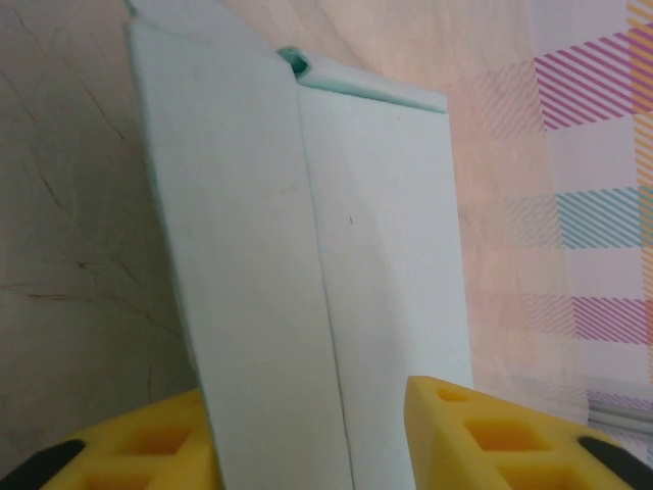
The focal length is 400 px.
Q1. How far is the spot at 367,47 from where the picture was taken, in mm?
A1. About 193 mm from the camera.

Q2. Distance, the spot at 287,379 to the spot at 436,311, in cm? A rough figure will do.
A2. Around 7 cm.

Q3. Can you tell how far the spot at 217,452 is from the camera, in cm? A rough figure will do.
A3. The spot at 217,452 sits about 6 cm away.

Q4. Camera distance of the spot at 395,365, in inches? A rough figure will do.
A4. 4 in.

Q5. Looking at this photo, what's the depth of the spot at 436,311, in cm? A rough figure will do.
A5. 13 cm or so.

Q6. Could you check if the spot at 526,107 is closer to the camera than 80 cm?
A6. yep

